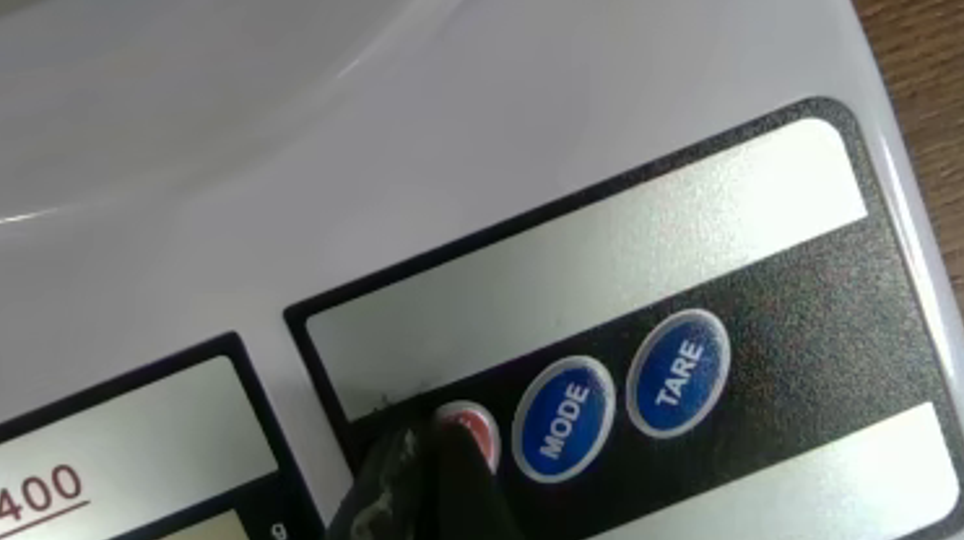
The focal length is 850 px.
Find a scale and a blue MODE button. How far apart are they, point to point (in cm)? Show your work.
Scale: pixel (417, 144), depth ≈ 9.5 cm
Blue MODE button: pixel (565, 414), depth ≈ 9.8 cm
Gap in the image plane ≈ 3.6 cm
Depth gap = 9.8 - 9.5 = 0.3 cm
Straight-line distance = √(gap in the image plane² + depth gap²) = √(3.6² + 0.3²) = 3.6 cm
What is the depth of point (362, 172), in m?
0.095
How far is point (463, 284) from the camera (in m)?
0.096
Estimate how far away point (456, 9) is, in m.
0.094
